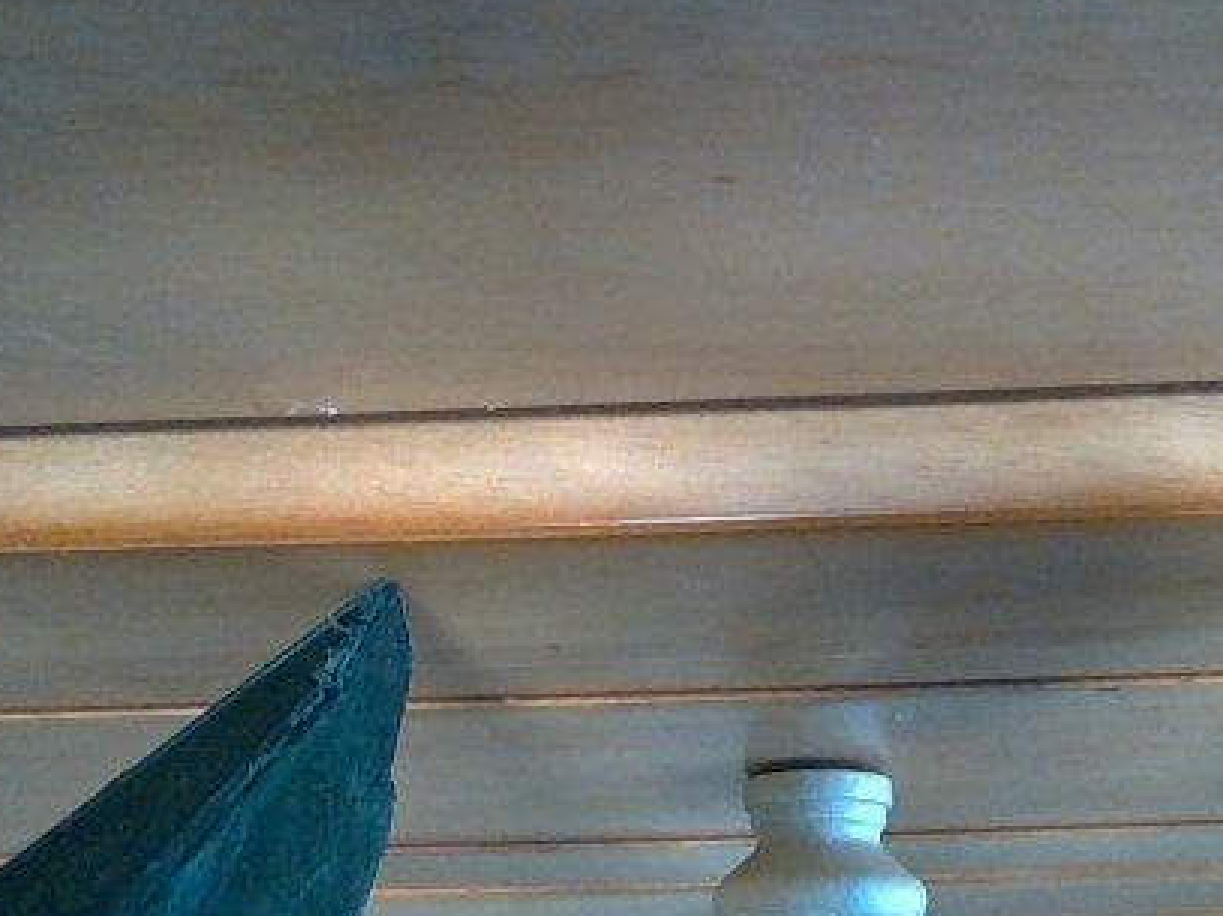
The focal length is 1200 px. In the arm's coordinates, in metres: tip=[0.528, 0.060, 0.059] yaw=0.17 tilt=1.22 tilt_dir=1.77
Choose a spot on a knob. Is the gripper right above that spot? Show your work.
Knob: pixel (821, 902)
Spot straight below the gripper: (868, 607)
Gap right in the picture: about -0.007 m
Gap up in the picture: about -0.010 m
Picture right, in the arm's axes = (cos(yaw), sin(yaw)) = (cos(0.17), sin(0.17)) = (0.986, 0.169)
Picture up, in the arm's axes = (-sin(yaw), cos(yaw)) = (-0.169, 0.986)
Move = gap right * picture right + gap up * picture up = -0.007 * (0.986, 0.169) + (-0.010) * (-0.169, 0.986) = (-0.005, -0.011) m
Target = tip + move = (0.528, 0.060) + (-0.005, -0.011) = (0.523, 0.049) m
Length of the move = sqrt((-0.005)^2 + (-0.011)^2) = 0.012 m
Lined up (within 0.02 m)? 0.012 < 0.02, so yes
